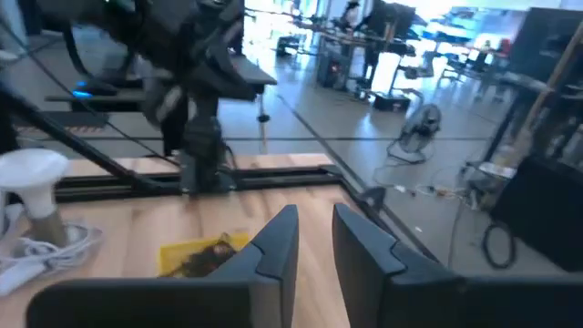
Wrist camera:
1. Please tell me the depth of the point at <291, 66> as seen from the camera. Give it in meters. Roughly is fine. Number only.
5.69
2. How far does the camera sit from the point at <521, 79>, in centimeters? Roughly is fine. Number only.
240
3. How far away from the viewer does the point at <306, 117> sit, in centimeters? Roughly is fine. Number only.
389
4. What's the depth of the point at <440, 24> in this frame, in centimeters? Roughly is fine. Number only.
456
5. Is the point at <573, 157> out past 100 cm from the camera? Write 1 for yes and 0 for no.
1
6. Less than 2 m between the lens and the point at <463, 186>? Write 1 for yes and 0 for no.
0
